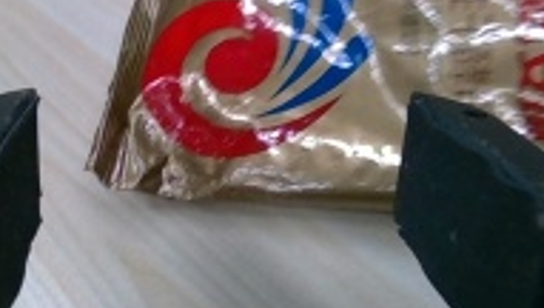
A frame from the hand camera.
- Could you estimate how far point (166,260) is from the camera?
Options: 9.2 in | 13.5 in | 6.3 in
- 6.3 in
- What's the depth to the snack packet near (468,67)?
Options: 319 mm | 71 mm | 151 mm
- 151 mm
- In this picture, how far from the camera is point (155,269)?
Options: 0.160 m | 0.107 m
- 0.160 m
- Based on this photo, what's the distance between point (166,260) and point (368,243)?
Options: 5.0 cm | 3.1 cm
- 5.0 cm
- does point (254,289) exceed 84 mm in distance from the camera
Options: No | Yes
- Yes
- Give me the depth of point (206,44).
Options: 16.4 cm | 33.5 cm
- 16.4 cm
